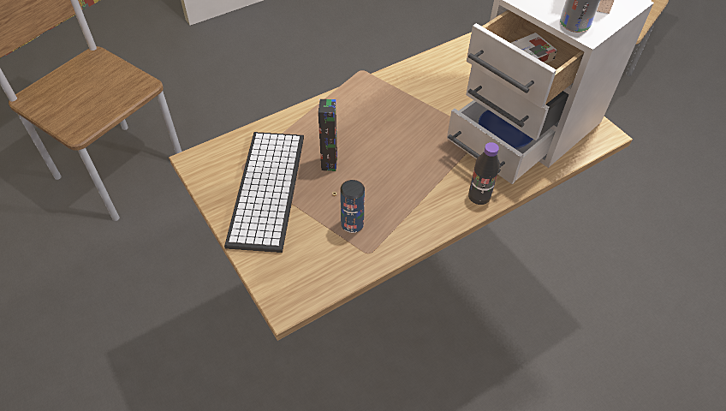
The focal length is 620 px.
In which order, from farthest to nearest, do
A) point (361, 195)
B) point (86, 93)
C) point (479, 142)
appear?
1. point (86, 93)
2. point (479, 142)
3. point (361, 195)

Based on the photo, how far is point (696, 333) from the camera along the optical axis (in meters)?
2.318

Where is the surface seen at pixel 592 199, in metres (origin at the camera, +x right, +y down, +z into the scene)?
(0.999, -0.024, 2.704)

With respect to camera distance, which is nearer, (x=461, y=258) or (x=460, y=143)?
(x=460, y=143)

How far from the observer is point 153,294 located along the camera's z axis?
7.822 ft

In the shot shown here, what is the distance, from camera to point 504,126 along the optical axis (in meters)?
1.616

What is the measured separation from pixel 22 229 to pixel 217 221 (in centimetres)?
154.2

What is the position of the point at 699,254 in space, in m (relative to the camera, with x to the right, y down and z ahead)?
(1.370, 0.201, 2.535)

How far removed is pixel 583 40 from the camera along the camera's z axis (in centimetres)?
129.2

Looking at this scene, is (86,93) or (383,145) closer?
(383,145)

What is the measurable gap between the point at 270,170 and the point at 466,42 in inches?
29.81

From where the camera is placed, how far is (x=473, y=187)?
146.2cm

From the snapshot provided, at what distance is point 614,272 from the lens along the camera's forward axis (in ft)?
8.125

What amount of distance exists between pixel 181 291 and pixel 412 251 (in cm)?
130.1

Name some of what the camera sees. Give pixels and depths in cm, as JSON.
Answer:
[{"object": "bottle", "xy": [484, 175], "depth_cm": 140.5}, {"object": "box", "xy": [328, 134], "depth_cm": 144.5}, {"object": "keyboard", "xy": [265, 193], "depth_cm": 147.6}, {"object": "can", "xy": [352, 205], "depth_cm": 134.7}]

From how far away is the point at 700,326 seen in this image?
2335 mm

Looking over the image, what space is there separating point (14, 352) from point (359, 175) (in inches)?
60.73

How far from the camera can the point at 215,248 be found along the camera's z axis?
99.16 inches
